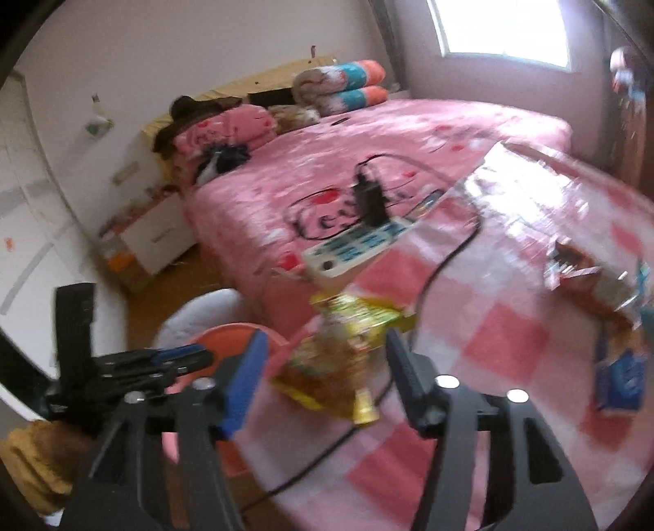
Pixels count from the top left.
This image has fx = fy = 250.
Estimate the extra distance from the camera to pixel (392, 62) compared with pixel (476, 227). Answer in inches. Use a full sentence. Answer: Relative to pixel (476, 227), pixel (392, 62) is further back by 72.1 in.
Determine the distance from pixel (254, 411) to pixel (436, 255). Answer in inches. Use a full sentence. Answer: Measured in 3D, the distance from pixel (254, 411) to pixel (436, 255) is 8.0 in.
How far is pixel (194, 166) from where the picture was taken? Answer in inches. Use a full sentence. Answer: The depth at pixel (194, 166) is 47.2 in.
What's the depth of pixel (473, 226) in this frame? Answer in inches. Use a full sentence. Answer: The depth of pixel (473, 226) is 9.0 in.
